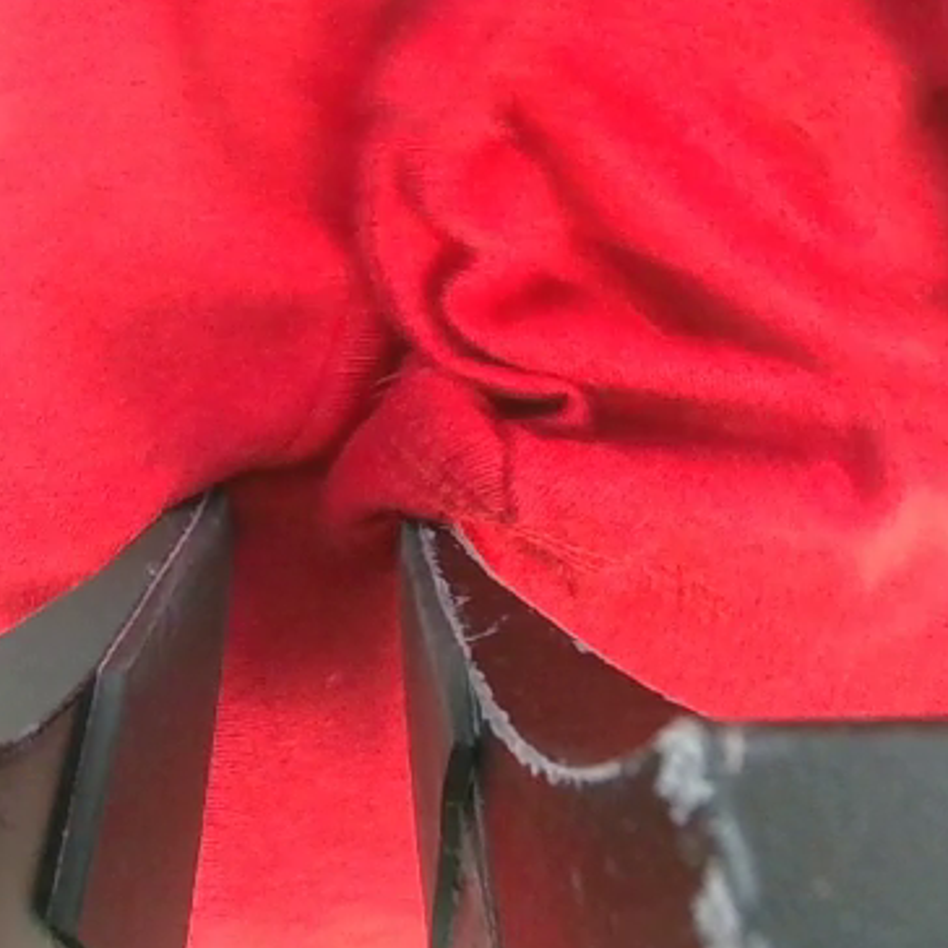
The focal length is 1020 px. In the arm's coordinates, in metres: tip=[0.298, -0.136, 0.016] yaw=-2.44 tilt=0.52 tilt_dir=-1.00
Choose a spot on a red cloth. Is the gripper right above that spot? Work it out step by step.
Red cloth: pixel (600, 139)
Spot straight below the gripper: (309, 510)
Offset right in the picture ≈ 0.039 m
Offset up in the picture ≈ 0.054 m
Picture right, in the arm's axes = (cos(yaw), sin(yaw)) = (cos(-2.44), sin(-2.44)) = (-0.764, -0.645)
Picture up, in the arm's axes = (-sin(yaw), cos(yaw)) = (0.645, -0.764)
Move = offset right * picture right + offset up * picture up = 0.039 * (-0.764, -0.645) + 0.054 * (0.645, -0.764) = (0.005, -0.066) m
New position = tip + move = (0.298, -0.136) + (0.005, -0.066) = (0.303, -0.202) m
Distance to move = sqrt(0.005^2 + (-0.066)^2) = 0.066 m
Lined up (within 0.02 m)? 0.066 >= 0.02, so no
